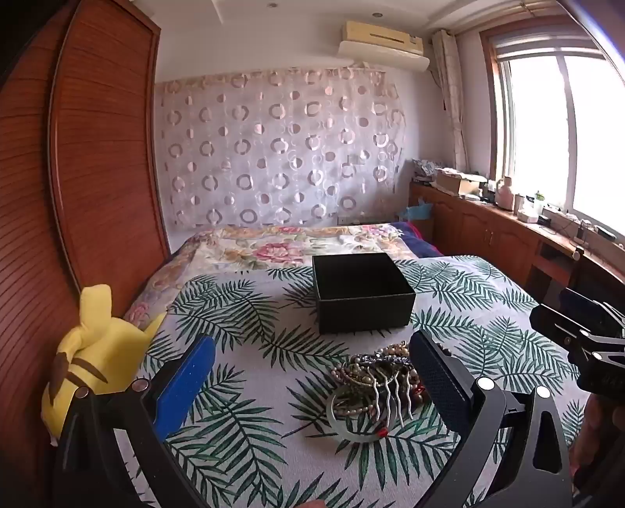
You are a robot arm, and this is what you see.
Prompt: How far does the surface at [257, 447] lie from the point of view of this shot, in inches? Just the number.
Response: 6.7

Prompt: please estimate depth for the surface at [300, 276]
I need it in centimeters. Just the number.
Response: 44.8

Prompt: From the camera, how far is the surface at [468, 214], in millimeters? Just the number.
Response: 1444

